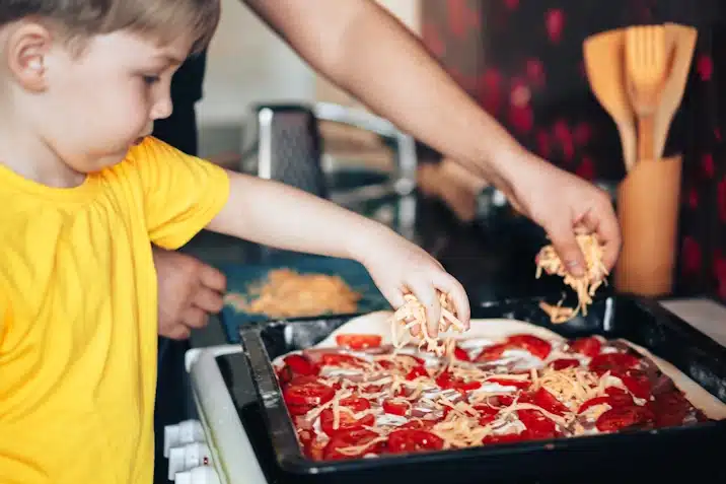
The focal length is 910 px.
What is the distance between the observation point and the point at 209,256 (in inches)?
82.7

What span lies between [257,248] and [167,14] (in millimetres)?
1124

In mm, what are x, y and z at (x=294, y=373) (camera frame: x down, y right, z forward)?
(174, -90, 1204)

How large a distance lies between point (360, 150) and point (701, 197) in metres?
1.63

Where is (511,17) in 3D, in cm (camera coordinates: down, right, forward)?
(-59, 39, 240)

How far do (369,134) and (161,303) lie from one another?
5.73 feet

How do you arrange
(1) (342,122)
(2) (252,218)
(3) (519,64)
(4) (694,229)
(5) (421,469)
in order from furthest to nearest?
(1) (342,122) → (3) (519,64) → (4) (694,229) → (2) (252,218) → (5) (421,469)

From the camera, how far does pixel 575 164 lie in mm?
1976

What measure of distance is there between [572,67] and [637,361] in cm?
92

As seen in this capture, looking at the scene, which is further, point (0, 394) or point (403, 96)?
point (403, 96)

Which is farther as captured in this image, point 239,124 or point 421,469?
point 239,124

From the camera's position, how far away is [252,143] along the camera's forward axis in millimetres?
2340

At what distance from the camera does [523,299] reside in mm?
1358

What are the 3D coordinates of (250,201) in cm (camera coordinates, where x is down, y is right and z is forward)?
(-5, -15, 119)

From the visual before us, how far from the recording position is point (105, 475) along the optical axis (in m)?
1.03

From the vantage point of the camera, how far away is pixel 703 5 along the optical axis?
1496 mm

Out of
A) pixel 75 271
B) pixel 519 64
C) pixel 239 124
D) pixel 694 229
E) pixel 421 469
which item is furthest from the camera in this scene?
pixel 239 124

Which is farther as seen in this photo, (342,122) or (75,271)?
(342,122)

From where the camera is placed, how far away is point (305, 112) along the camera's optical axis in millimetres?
2076

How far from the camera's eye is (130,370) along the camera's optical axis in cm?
108

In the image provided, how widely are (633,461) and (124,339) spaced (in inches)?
23.1

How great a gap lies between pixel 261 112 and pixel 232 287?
1.57 feet

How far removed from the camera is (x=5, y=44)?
93 centimetres
